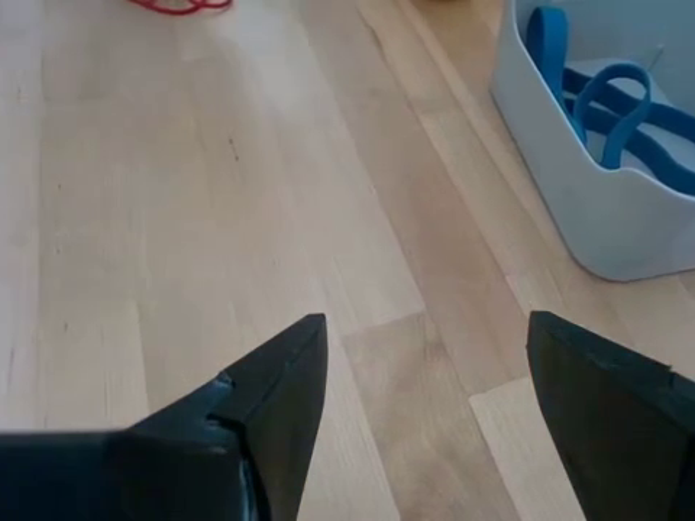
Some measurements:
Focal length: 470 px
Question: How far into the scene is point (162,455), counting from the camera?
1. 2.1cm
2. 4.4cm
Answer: 2

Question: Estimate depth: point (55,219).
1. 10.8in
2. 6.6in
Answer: 1

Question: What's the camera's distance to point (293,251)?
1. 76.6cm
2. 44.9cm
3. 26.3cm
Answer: 3

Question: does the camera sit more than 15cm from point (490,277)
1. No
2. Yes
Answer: 2

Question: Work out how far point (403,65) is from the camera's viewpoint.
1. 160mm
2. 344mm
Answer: 2

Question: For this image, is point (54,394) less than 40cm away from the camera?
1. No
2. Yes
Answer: 2

